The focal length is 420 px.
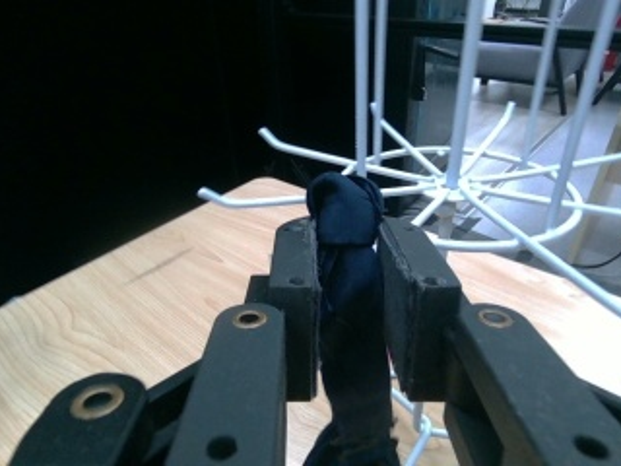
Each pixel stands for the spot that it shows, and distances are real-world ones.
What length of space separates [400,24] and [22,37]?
0.850 meters

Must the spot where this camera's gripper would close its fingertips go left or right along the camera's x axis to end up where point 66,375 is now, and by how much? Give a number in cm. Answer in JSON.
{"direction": "left", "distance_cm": 21.7}

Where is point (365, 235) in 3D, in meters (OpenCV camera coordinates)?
(0.014, 0.001, 0.105)

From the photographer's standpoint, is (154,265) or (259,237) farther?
(259,237)

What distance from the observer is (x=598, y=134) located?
8.075 ft

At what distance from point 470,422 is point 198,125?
1154 millimetres

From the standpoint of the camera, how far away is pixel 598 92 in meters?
3.016

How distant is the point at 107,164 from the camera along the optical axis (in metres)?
0.948

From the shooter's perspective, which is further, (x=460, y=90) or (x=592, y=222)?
(x=592, y=222)

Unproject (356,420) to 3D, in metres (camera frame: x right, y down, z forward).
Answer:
(0.012, 0.050, 0.112)

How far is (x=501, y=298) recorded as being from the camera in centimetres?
41.3

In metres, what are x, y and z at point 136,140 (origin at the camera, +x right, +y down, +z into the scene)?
(-0.408, -0.217, 0.991)

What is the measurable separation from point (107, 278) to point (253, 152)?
925mm

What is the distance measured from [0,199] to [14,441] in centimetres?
64.6

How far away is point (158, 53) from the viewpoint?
3.189ft

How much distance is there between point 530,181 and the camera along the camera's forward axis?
2.015 metres

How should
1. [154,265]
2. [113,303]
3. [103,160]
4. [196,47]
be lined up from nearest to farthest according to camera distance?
1. [113,303]
2. [154,265]
3. [103,160]
4. [196,47]

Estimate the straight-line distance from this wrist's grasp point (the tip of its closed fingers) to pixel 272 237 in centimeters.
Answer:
41.3

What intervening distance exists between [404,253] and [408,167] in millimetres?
1561

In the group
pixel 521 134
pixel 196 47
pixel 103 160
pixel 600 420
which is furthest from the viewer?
pixel 521 134

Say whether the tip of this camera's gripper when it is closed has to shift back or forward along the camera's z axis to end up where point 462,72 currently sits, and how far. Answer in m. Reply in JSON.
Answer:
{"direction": "forward", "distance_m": 0.045}

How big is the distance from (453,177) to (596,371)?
0.270 m

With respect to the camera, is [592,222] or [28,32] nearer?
[28,32]

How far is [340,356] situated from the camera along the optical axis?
10.3 centimetres

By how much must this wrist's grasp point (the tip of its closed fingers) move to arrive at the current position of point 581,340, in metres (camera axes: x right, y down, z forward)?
(0.227, 0.088, 0.252)

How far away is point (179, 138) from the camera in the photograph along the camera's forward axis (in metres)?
1.091

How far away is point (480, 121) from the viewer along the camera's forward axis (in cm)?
275.8
